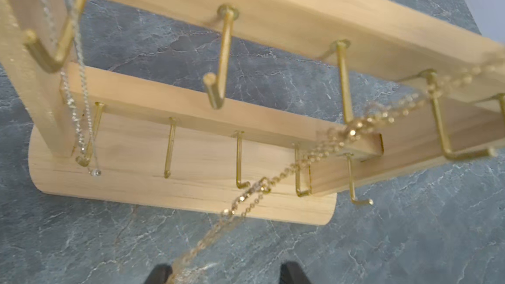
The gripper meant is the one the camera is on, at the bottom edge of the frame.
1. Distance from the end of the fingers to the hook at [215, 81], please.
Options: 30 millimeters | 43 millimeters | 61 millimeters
61 millimeters
